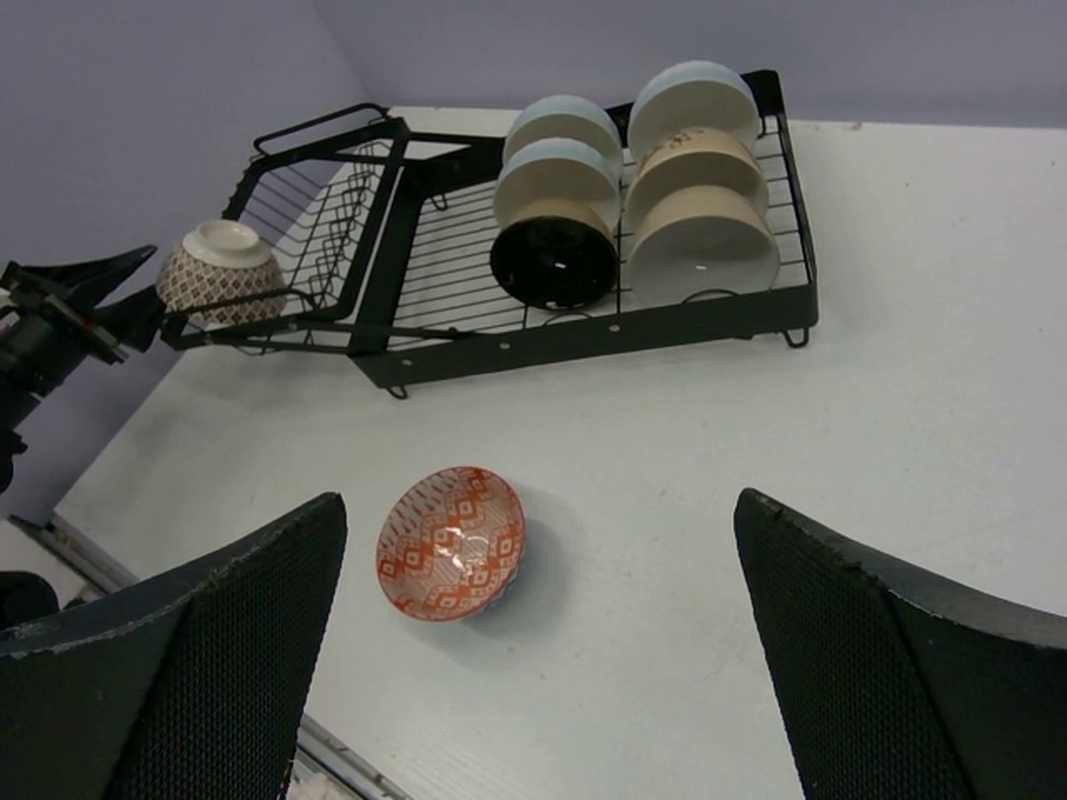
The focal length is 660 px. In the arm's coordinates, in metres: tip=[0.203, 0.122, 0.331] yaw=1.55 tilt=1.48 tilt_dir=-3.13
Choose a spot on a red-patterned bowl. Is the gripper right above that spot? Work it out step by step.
Red-patterned bowl: pixel (450, 542)
Spot straight below the gripper: (723, 718)
Gap right in the image ≈ -0.189 m
Gap up in the image ≈ 0.135 m
Image right, in the arm's axes = (cos(yaw), sin(yaw)) = (cos(1.55), sin(1.55)) = (0.021, 1.000)
Image up, in the arm's axes = (-sin(yaw), cos(yaw)) = (-1.000, 0.021)
Move = gap right × image right + gap up × image up = -0.189 × (0.021, 1.000) + 0.135 × (-1.000, 0.021) = (-0.139, -0.186) m
Goal = tip + move = (0.203, 0.122) + (-0.139, -0.186) = (0.064, -0.064) m
Length of the move = √((-0.139)² + (-0.186)²) = 0.232 m
Lined up (within 0.02 m)? 0.232 ≥ 0.02, so no
